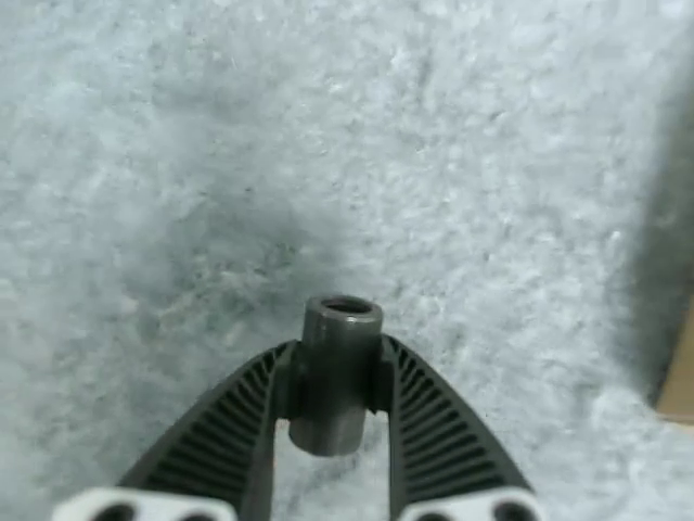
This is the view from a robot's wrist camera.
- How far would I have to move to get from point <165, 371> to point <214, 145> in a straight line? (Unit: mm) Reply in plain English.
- About 98mm.
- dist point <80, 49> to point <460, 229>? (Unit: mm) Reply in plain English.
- I'd say 201mm.
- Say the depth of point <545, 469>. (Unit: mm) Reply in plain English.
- It's 174mm away.
